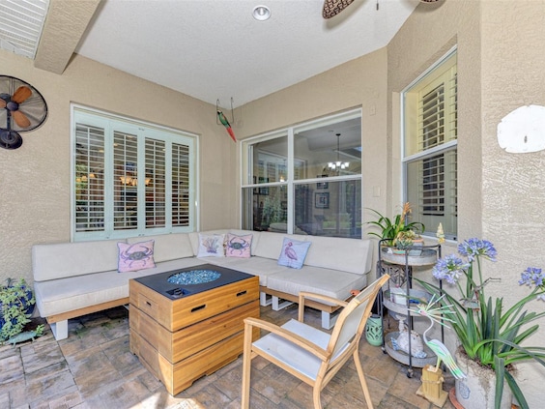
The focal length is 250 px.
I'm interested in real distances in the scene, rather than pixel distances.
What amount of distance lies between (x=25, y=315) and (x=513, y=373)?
12.1 ft

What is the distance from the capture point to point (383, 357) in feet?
6.65

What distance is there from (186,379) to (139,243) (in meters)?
1.89

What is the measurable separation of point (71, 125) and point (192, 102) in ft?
5.54

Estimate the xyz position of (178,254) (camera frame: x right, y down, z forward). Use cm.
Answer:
(-131, 70, 351)

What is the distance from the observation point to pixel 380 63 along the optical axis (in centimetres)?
290

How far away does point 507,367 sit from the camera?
1.44m

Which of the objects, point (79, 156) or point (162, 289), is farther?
point (79, 156)

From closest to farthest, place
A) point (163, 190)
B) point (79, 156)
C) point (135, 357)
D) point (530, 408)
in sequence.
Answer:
point (530, 408) → point (135, 357) → point (79, 156) → point (163, 190)

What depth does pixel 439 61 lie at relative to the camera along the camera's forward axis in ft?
6.99

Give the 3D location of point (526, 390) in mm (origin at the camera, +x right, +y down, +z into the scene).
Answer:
(1463, 1071, 1483)

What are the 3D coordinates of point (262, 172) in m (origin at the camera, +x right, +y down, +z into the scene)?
(-0.18, -0.55, 4.37)

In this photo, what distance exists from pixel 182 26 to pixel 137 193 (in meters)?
2.18

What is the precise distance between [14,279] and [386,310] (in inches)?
155

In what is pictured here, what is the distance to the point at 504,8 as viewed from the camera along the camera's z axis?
1.54m

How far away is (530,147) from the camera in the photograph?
1.47 meters

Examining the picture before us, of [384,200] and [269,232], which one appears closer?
[384,200]

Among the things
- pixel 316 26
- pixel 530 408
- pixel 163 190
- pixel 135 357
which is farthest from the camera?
pixel 163 190

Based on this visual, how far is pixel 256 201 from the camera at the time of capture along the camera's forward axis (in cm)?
441

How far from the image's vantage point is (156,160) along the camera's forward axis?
3.75 metres

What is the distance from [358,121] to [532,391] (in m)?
2.80

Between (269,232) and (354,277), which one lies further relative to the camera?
(269,232)

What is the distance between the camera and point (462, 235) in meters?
1.77
